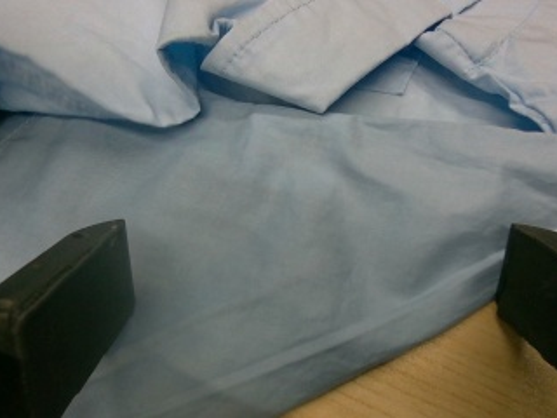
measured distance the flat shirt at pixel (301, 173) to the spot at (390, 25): 2.8 inches
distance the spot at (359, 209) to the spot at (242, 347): 1.7 inches
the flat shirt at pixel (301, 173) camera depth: 4.0 inches
